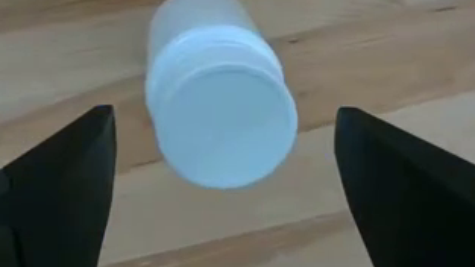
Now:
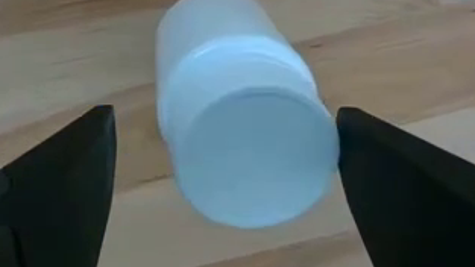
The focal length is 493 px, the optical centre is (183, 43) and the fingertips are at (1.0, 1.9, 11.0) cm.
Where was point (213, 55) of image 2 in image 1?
[192, 43]
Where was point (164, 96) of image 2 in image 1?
[152, 80]
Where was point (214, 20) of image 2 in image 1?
[197, 15]
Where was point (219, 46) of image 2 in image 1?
[197, 35]
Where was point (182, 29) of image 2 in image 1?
[168, 23]
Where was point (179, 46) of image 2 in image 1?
[165, 37]
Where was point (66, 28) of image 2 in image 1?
[70, 23]
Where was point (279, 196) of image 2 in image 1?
[250, 160]
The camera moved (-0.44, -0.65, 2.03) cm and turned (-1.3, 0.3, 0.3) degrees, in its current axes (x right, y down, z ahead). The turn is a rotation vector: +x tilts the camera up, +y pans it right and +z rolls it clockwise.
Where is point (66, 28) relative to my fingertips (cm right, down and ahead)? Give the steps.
Same point in image 1: (70, 23)
Lens distortion: small
Corrected for the turn = (70, 23) rotated by (1.3, -0.3, -0.3) degrees = (67, 12)
Parallax in y = 12 - 28 = -16 px
Pixels from centre = 12 - 43 = -31 px
Depth = (focal length · move down - pixels from centre · move ahead) / parallax = (493 · (-0.65) - (-31) · 2.03) / (-16) = (-320.45 - (-62.93)) / (-16) = -257.52 / (-16) = 16.1 cm
Right of the camera = (x - centre x) · depth / focal length = (66 - 183) · 16.1 / 493 = -3.8 cm
Down from the camera = (y - centre y) · depth / focal length = (28 - 43) · 16.1 / 493 = -0.5 cm
From the fingertips = (right, down, depth) - fingertips = (-3.8, -0.5, 16.1) - (1.0, 1.9, 11.0) = (-4.8, -2.4, 5.1) cm
Between the fingers? no
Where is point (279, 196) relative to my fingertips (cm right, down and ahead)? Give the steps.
Same point in image 1: (250, 160)
Lens distortion: small
Corrected for the turn = (250, 160) rotated by (1.3, -0.3, -0.3) degrees = (248, 148)
Parallax in y = 148 - 196 = -48 px
Pixels from centre = 148 - 43 = 105 px
Depth = (focal length · move down - pixels from centre · move ahead) / parallax = (493 · (-0.65) - 105 · 2.03) / (-48) = (-320.45 - 213.15) / (-48) = -533.6 / (-48) = 11.1 cm
Right of the camera = (x - centre x) · depth / focal length = (279 - 183) · 11.1 / 493 = 2.2 cm
Down from the camera = (y - centre y) · depth / focal length = (196 - 43) · 11.1 / 493 = 3.4 cm
From the fingertips = (right, down, depth) - fingertips = (2.2, 3.4, 11.1) - (1.0, 1.9, 11.0) = (1.2, 1.5, 0.1) cm
Between the fingers? maybe
